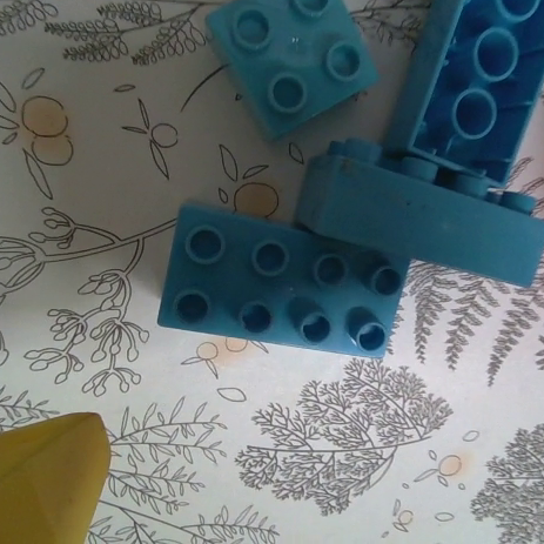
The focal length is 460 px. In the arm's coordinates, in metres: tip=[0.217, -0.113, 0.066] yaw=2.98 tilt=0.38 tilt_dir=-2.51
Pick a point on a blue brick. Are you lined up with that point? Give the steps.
Blue brick: pixel (249, 279)
Spot straight below the gripper: (286, 342)
Gap right in the image ≈ -0.012 m
Gap up in the image ≈ 0.026 m
Image right, in the arm's axes = (cos(yaw), sin(yaw)) = (cos(2.98), sin(2.98)) = (-0.987, 0.161)
Image up, in the arm's axes = (-sin(yaw), cos(yaw)) = (-0.161, -0.987)
Move = gap right × image right + gap up × image up = -0.012 × (-0.987, 0.161) + 0.026 × (-0.161, -0.987) = (0.008, -0.028) m
New position = tip + move = (0.217, -0.113) + (0.008, -0.028) = (0.225, -0.141) m
Distance to move = √(0.008² + (-0.028)²) = 0.029 m
Lined up (within 0.02 m)? 0.029 ≥ 0.02, so no
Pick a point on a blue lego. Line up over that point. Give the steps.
Blue lego: pixel (291, 45)
Spot straight below the gripper: (286, 342)
Gap right in the image ≈ 0.001 m
Gap up in the image ≈ 0.082 m
Image right, in the arm's axes = (cos(yaw), sin(yaw)) = (cos(2.98), sin(2.98)) = (-0.987, 0.161)
Image up, in the arm's axes = (-sin(yaw), cos(yaw)) = (-0.161, -0.987)
Move = gap right × image right + gap up × image up = 0.001 × (-0.987, 0.161) + 0.082 × (-0.161, -0.987) = (-0.014, -0.081) m
New position = tip + move = (0.217, -0.113) + (-0.014, -0.081) = (0.203, -0.194) m
Distance to move = √((-0.014)² + (-0.081)²) = 0.082 m
Lined up before the move (within 0.02 m)? 0.082 ≥ 0.02, so no
